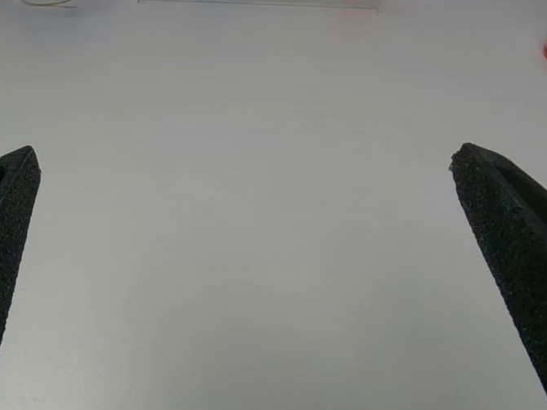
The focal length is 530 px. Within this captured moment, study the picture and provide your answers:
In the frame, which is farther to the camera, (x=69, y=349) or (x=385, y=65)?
(x=385, y=65)

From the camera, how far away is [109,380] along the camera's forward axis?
224 mm

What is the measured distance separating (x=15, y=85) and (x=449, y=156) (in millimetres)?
316

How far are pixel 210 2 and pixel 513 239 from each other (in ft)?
1.542

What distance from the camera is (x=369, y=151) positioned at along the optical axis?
35.8 centimetres

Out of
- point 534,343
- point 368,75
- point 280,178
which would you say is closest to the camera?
point 534,343

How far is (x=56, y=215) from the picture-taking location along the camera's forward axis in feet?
0.941

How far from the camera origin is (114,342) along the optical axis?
237 millimetres

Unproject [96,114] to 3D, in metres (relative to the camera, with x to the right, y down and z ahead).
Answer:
(-0.125, -0.064, 0.357)

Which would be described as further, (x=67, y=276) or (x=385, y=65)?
(x=385, y=65)

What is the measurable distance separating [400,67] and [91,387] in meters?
0.347

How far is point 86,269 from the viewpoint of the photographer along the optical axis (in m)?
0.263

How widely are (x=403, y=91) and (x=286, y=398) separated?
270 mm

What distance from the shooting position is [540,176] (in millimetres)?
357

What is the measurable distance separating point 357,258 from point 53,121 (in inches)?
8.74

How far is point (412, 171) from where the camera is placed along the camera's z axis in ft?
1.136

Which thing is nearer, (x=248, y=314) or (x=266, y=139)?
(x=248, y=314)

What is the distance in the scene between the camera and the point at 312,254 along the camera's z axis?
288 mm

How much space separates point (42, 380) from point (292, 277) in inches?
5.03

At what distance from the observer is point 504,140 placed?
1.248ft

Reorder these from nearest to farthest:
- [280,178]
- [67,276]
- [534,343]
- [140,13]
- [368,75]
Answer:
[534,343]
[67,276]
[280,178]
[368,75]
[140,13]

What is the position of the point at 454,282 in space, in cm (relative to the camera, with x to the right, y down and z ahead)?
(9.1, 3.9, 28.4)

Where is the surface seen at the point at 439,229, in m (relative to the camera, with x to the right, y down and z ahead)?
(0.093, 0.013, 0.312)
